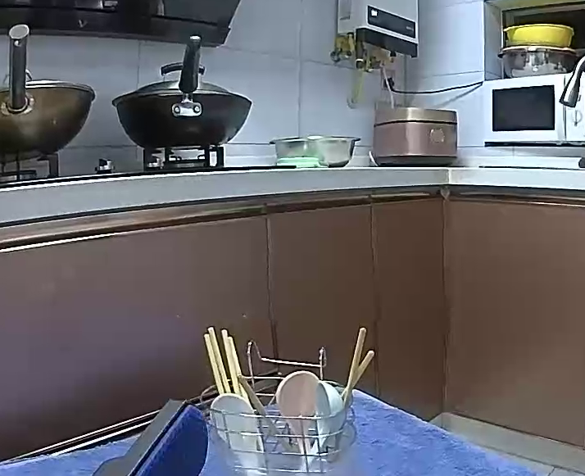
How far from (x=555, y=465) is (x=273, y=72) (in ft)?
4.786

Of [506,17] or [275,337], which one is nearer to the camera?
[275,337]

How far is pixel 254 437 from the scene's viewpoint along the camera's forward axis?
43.9 centimetres

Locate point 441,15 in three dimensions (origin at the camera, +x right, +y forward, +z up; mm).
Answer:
(553, 1823, 903)

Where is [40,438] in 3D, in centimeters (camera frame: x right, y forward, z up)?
(-39.6, 64.6, -28.3)

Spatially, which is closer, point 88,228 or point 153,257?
point 88,228

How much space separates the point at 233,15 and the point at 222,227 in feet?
2.979

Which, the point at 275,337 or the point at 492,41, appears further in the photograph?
the point at 492,41

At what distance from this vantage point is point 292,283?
3.173 ft

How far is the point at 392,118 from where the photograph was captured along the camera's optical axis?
5.529 feet

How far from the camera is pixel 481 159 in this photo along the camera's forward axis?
69.56 inches

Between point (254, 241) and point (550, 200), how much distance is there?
27.50 inches

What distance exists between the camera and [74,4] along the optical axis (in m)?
1.075

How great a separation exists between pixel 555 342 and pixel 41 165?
1.237 meters

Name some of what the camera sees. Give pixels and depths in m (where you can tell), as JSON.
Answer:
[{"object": "microwave", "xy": [529, 110], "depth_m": 1.575}, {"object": "wire utensil holder", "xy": [293, 466]}, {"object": "wooden spoon", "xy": [297, 398], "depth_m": 0.455}]

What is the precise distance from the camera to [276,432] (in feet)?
1.414

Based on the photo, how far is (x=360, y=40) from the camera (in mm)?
1700

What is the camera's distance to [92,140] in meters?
1.232
